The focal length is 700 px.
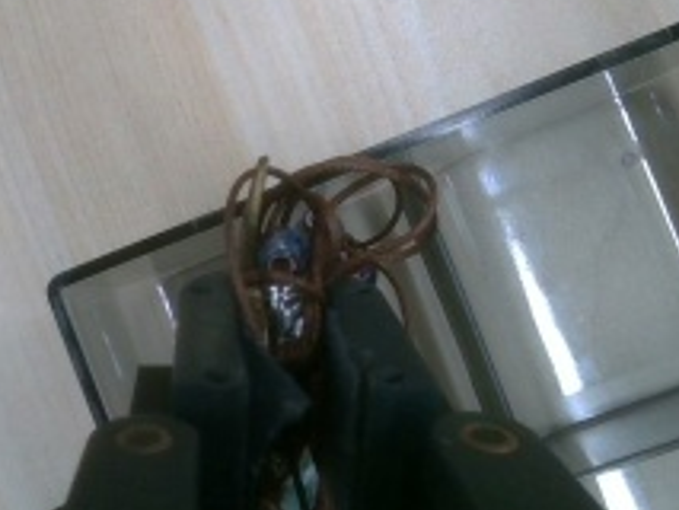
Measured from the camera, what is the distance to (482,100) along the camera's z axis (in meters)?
0.151

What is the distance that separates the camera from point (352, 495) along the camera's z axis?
0.078 meters

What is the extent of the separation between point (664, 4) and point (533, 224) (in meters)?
0.050

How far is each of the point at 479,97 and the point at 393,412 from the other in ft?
0.302

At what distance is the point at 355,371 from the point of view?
8.0 centimetres

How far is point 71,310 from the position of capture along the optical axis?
145mm

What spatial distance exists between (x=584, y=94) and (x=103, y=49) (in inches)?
3.95

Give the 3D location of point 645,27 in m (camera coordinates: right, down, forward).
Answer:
(0.059, -0.045, 0.152)

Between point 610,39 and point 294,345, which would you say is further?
point 610,39

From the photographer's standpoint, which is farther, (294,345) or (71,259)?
(71,259)

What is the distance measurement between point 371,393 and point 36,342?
0.099 m

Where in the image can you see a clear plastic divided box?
[498,109]

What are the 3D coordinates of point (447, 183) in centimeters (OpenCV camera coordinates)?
(2.1, -1.5, 15.0)

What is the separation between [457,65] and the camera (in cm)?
15.0

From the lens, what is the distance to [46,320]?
145mm

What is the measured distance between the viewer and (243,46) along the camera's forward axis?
148mm

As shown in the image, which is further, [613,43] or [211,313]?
[613,43]

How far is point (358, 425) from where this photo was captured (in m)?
0.077
